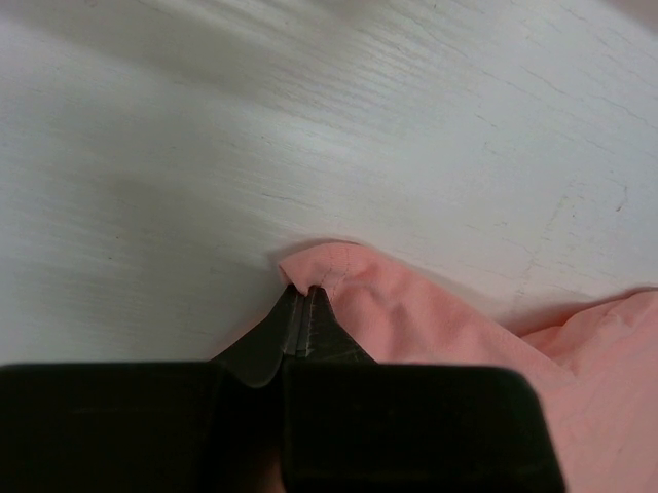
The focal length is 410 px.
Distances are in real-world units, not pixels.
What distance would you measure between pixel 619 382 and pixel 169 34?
0.268 meters

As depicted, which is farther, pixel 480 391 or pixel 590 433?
pixel 590 433

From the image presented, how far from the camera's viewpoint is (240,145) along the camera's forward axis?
0.123m

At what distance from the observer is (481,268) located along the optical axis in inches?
6.56

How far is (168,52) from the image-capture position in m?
0.109

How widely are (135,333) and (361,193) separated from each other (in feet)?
0.307

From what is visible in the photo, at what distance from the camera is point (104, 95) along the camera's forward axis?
0.358ft

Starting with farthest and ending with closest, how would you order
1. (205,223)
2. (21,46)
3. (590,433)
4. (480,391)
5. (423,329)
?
(590,433)
(423,329)
(205,223)
(21,46)
(480,391)

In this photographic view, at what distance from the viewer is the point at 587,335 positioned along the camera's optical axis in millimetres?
187

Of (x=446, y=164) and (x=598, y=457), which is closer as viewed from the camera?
(x=446, y=164)

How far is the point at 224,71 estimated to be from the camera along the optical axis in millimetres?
114

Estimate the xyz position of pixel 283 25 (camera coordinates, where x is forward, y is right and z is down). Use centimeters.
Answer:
(11.2, -1.1, -6.3)

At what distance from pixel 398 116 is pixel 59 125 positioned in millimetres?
100

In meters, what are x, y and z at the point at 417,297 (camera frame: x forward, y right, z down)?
(0.161, 0.039, 0.019)

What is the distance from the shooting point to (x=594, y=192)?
0.537 feet

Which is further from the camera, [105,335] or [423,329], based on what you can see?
[423,329]

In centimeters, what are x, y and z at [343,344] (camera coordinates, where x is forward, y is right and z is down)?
(9.0, 0.5, 2.1)

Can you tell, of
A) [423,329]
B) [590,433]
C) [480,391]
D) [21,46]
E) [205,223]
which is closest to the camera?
[480,391]

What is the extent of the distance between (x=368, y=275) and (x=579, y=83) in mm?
101

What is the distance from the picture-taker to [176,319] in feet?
0.470

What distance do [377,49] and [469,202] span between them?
65mm

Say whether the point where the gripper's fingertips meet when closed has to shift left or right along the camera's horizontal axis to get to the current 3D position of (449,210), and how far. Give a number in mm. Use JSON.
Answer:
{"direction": "right", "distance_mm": 53}

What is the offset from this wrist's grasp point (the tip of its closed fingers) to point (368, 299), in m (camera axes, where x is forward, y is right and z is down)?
(0.008, 0.024, 0.002)

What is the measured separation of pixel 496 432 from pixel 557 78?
5.80 inches

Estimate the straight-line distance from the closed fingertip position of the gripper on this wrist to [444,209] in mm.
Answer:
61

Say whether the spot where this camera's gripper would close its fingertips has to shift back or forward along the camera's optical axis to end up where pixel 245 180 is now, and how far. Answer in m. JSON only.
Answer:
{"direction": "back", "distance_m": 0.021}

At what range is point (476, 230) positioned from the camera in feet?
0.518
